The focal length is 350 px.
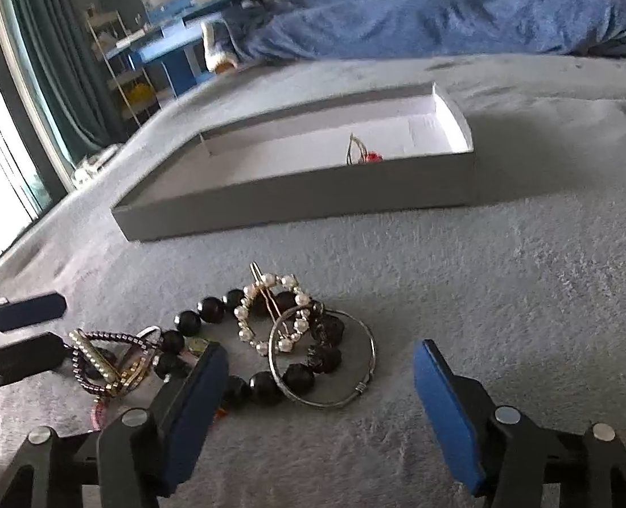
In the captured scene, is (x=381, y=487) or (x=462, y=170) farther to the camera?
(x=462, y=170)

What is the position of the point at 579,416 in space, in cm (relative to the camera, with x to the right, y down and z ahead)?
(9.8, 5.9, 9.0)

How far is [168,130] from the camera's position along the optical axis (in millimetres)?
629

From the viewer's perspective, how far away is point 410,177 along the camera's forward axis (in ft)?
0.670

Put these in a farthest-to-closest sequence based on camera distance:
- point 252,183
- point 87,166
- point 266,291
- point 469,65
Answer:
1. point 87,166
2. point 469,65
3. point 252,183
4. point 266,291

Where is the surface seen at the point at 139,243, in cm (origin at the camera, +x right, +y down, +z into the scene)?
(-15.7, -1.0, 29.0)

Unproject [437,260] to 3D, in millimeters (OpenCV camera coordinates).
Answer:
(67, 3, 179)

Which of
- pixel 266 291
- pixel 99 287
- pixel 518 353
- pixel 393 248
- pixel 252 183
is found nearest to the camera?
pixel 518 353

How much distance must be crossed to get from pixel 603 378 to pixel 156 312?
0.241m

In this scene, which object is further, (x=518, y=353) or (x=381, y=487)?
(x=518, y=353)

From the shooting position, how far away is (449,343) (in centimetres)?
13.7

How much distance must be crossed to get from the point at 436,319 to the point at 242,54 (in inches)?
43.44

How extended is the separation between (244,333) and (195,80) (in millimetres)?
2163

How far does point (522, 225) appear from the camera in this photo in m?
0.181

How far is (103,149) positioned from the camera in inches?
68.03

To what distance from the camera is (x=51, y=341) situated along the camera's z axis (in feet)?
0.427

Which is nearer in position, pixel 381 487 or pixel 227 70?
pixel 381 487

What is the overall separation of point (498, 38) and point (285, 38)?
2.035 feet

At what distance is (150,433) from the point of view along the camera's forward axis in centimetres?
6.8

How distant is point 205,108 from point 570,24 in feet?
3.019

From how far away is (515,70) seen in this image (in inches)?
19.17

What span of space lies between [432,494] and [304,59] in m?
1.101

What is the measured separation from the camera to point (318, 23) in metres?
0.899
